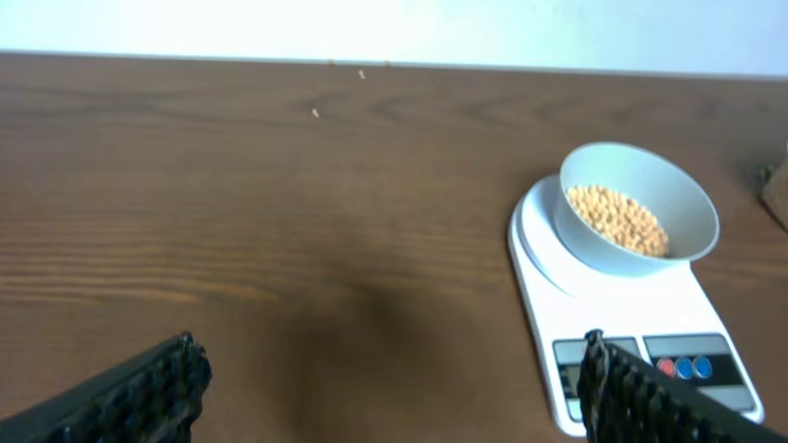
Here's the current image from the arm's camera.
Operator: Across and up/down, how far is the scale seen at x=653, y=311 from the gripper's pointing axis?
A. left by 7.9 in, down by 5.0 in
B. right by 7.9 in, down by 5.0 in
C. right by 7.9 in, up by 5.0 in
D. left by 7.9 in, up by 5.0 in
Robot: B. right by 7.9 in, down by 5.0 in
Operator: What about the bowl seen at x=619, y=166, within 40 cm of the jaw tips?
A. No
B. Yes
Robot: B. Yes
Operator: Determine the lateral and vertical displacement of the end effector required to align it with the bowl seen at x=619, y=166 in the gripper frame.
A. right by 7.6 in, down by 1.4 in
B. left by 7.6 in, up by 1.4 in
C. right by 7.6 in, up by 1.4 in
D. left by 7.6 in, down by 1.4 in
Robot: A. right by 7.6 in, down by 1.4 in
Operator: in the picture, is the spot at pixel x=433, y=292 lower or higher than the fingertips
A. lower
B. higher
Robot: B. higher
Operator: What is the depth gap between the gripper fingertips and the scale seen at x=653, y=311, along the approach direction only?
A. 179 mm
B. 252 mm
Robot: A. 179 mm
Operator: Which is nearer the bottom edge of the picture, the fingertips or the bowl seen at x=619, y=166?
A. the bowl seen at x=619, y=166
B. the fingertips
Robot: B. the fingertips
